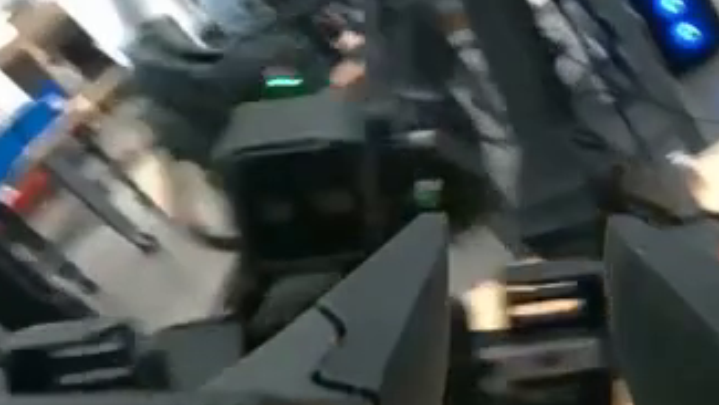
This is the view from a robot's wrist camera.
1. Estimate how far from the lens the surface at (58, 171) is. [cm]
475.5 cm
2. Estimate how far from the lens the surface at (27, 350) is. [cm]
22.2 cm
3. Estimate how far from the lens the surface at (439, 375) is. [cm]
9.6 cm
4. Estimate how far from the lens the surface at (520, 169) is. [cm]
48.5 cm
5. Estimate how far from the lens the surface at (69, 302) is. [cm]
55.1 cm
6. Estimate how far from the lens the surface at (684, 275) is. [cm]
7.9 cm
